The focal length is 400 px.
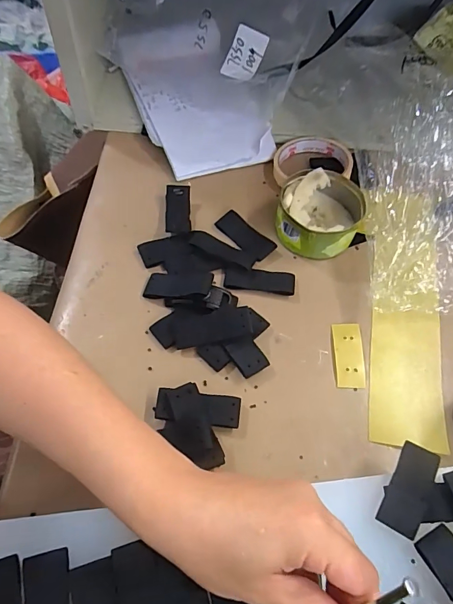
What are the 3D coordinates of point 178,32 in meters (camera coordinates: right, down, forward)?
(-0.060, -0.335, 0.546)

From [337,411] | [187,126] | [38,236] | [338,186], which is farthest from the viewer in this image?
[38,236]

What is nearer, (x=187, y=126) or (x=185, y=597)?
(x=185, y=597)

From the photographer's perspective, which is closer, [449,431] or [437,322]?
[449,431]

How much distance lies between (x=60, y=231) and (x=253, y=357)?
0.415m

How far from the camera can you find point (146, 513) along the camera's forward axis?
0.648ft

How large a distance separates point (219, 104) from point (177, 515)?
464 mm

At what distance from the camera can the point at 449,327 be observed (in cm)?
38.7

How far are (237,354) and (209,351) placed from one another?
24 millimetres

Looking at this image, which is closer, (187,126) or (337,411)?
(337,411)

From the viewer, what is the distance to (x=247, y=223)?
433mm

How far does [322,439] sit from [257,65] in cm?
45.4

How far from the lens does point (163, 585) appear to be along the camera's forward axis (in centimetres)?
22.6

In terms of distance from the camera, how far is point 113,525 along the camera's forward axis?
242mm

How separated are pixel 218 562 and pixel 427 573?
0.149 metres

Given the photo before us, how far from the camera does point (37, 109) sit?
87.8cm

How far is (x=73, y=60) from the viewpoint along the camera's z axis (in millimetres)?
464

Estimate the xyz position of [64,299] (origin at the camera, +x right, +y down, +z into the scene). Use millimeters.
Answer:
(-149, 0, 375)

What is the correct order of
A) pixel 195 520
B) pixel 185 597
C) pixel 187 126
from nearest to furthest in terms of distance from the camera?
1. pixel 195 520
2. pixel 185 597
3. pixel 187 126

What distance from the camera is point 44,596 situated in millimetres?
218

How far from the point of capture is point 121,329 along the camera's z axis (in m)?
0.361

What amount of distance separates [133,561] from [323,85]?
21.06 inches

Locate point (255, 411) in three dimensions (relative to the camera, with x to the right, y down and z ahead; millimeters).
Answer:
(24, 92, 327)
